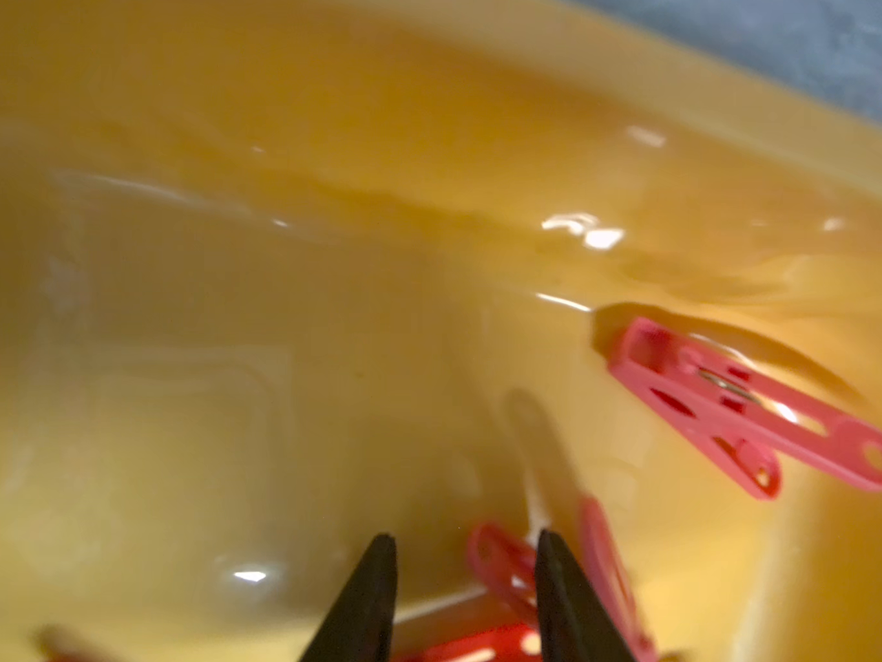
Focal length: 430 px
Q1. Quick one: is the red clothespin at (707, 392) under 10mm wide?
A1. nope

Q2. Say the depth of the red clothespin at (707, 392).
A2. The red clothespin at (707, 392) sits about 9.3cm away.

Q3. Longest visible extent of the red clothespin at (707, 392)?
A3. It comes to about 6.7cm.

